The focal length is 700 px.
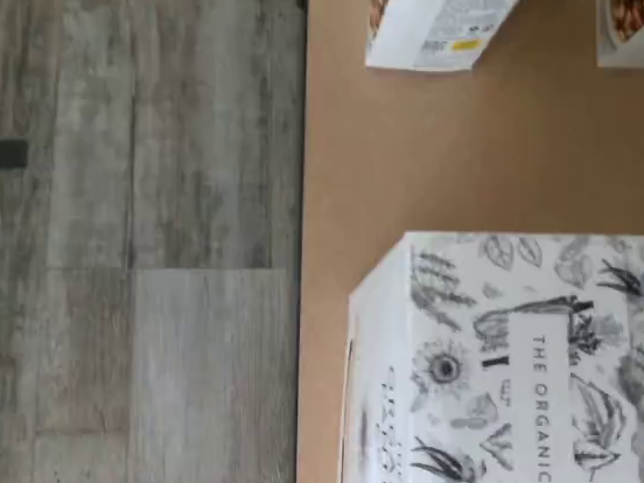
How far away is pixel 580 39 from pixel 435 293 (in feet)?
0.894

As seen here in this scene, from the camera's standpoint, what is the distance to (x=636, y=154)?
0.384 meters

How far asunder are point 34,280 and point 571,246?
338mm

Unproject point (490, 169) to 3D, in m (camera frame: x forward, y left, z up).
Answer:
(0.376, -0.090, 0.038)

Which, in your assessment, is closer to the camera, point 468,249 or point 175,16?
point 468,249

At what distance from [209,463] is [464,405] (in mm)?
275

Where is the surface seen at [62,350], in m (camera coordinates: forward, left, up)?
(0.416, 0.154, -0.064)

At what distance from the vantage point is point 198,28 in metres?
0.458

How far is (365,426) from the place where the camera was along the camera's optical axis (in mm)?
235

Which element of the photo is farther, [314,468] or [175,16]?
[175,16]

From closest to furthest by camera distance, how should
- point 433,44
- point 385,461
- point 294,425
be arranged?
point 385,461 < point 433,44 < point 294,425

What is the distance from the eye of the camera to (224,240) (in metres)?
0.435

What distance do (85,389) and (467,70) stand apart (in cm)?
28.4

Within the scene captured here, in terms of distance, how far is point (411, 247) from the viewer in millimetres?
182

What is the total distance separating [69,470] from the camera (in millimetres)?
405

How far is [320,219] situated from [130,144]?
5.87 inches

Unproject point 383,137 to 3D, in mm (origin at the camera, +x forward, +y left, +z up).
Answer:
(376, -33, 56)

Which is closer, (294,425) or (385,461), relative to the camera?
(385,461)

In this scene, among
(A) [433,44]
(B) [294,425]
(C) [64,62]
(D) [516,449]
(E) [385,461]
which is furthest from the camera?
(C) [64,62]

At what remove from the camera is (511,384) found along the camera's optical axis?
0.173 meters

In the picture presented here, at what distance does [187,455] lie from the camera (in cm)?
41.2

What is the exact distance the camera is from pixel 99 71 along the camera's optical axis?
1.471 ft

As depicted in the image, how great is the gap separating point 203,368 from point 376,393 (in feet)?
0.737
